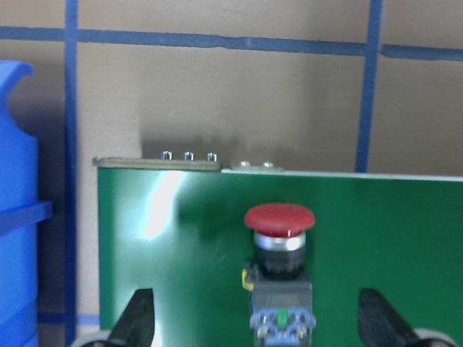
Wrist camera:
Am I, at my fingertips, closer than 0.023m to the red-capped button near (272, 220)?
no
